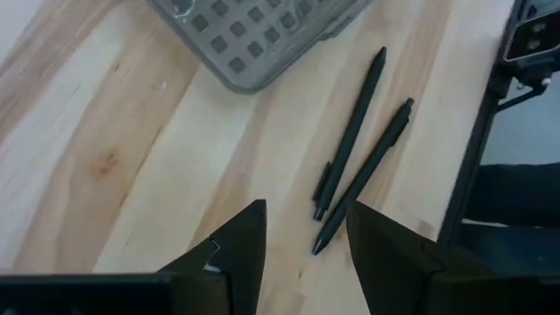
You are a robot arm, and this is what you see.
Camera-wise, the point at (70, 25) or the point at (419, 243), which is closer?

The point at (419, 243)

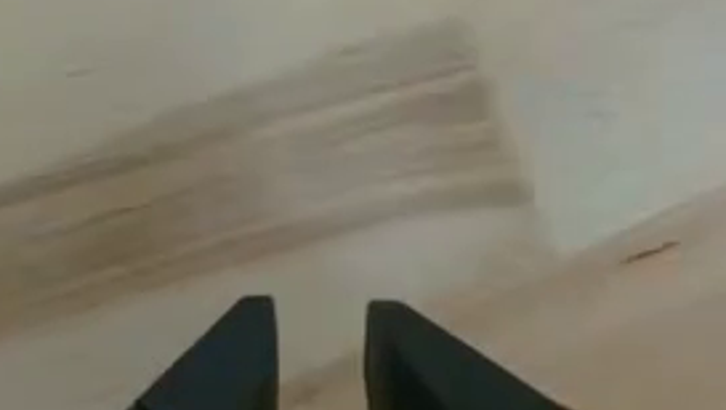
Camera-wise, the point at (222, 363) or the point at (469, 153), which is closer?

The point at (222, 363)

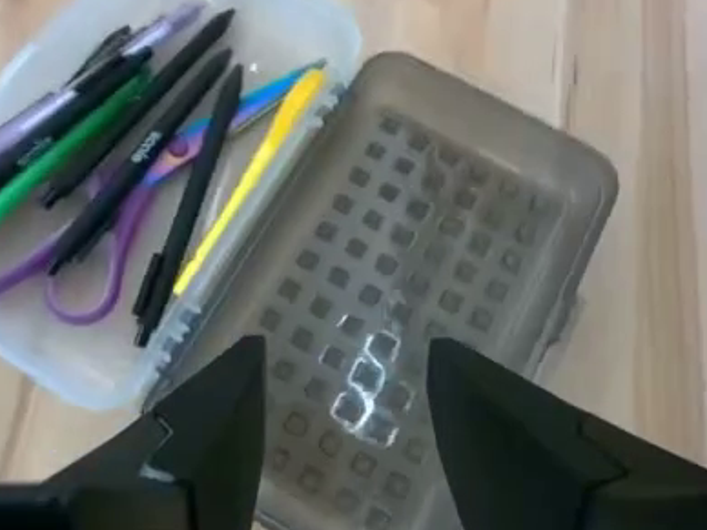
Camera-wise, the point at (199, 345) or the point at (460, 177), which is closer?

The point at (199, 345)

